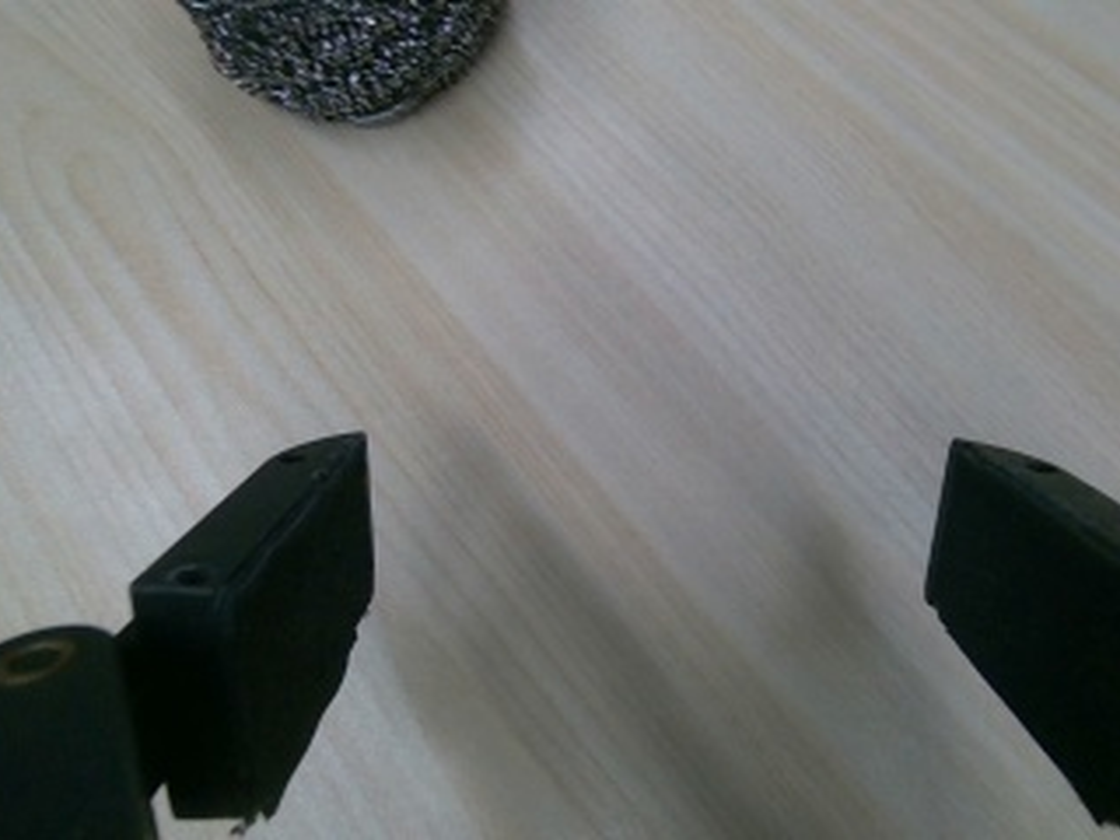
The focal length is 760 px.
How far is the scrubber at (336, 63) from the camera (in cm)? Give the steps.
Real size ≈ 4.4 cm
Edges: (215, 63), (474, 63)
Apparent size = 474 - 215 = 259 px
Distance = focal length * real size / apparent size = 760 * 4.4 / 259 = 12.9 cm
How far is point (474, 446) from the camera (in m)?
0.128
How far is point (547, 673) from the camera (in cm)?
12.0
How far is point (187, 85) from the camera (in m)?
0.146
